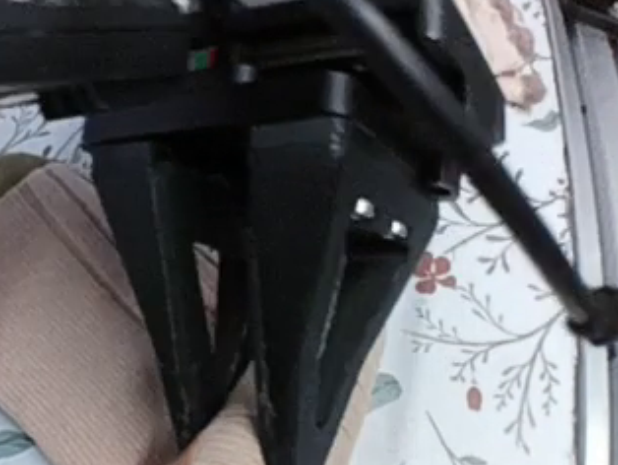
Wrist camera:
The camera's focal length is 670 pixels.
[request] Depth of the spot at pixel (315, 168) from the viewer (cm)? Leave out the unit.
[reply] 12.8
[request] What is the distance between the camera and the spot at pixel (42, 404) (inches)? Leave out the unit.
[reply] 6.9
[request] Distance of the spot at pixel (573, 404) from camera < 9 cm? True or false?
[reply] false
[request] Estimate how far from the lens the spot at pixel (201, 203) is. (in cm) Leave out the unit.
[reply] 15.9
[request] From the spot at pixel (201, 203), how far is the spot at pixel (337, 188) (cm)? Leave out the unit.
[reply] 4.4
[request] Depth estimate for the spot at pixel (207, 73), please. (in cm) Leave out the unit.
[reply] 14.0
